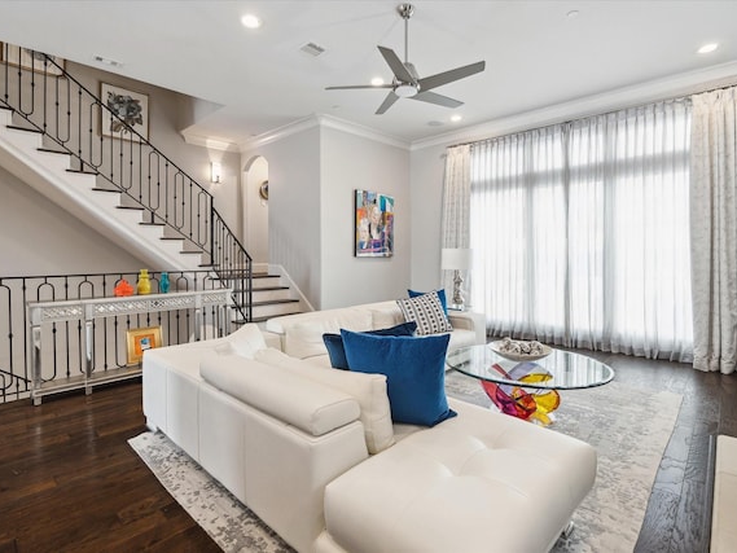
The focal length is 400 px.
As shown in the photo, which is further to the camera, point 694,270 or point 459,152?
point 459,152

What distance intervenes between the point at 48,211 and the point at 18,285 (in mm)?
1041

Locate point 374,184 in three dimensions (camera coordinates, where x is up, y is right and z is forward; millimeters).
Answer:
(1441, 95, 6284)

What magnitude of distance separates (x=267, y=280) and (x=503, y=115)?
4.17 m

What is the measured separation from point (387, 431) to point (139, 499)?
4.61 ft

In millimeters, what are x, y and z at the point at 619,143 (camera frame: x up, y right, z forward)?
(1601, 3012, 4870)

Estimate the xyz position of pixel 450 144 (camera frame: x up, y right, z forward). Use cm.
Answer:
(211, 130, 643)

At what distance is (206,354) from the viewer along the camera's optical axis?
8.26ft

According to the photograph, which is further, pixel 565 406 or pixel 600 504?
pixel 565 406

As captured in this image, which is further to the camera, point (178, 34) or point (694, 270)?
point (694, 270)

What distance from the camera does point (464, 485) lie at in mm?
1370

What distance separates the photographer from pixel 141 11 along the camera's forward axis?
10.2ft

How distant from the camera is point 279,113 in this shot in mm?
5420

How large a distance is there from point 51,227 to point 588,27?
661 cm

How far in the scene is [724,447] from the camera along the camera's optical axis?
102 inches

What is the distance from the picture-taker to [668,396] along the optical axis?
3.51 m

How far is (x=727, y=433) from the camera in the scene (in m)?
2.80

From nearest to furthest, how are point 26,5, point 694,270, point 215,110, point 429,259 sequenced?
point 26,5 → point 694,270 → point 215,110 → point 429,259

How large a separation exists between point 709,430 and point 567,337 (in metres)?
2.46

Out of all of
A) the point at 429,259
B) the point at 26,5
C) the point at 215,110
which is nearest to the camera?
the point at 26,5

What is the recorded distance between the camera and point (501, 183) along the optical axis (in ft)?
19.2

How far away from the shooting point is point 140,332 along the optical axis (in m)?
4.22

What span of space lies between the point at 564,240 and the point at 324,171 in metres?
3.33
